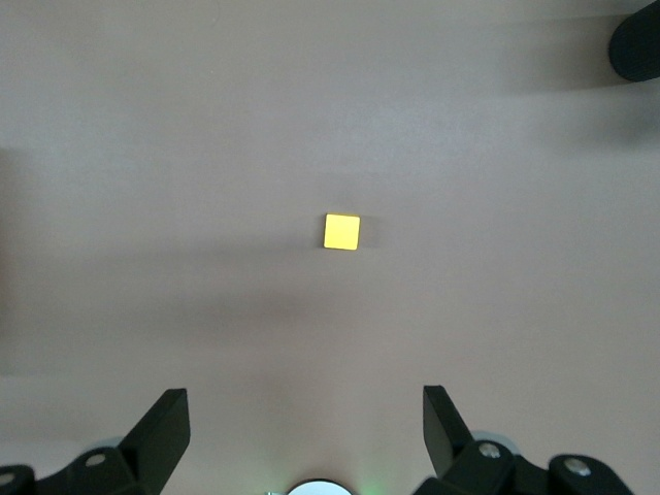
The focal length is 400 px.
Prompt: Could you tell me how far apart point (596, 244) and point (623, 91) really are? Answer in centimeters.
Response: 23.4 centimeters

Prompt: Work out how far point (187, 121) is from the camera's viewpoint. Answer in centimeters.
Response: 61.6 centimeters

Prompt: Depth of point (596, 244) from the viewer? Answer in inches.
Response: 24.9 inches

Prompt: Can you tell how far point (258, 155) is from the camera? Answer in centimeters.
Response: 62.3 centimeters

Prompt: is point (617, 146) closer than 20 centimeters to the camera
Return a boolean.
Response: false

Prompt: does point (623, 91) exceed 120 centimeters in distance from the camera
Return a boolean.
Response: false

